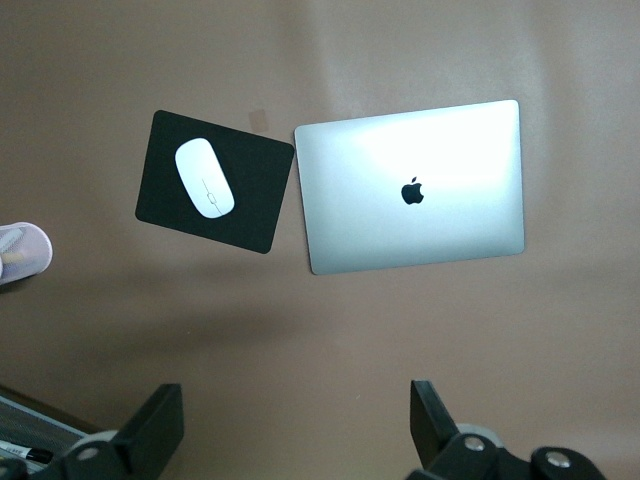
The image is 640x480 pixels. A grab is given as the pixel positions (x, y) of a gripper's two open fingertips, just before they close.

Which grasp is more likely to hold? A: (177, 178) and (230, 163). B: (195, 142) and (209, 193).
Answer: A

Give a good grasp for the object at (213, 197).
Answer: [[182, 188], [230, 168]]

